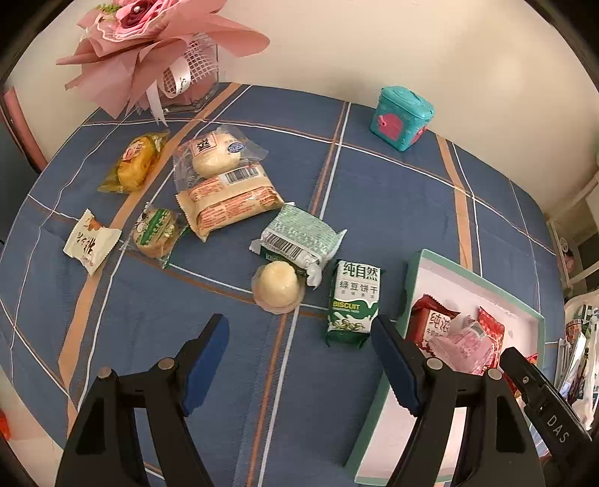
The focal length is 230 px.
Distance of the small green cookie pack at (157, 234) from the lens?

19.5 cm

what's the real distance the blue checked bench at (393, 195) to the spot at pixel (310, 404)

25.5 cm

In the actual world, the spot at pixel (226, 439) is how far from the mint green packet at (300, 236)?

19.8 cm

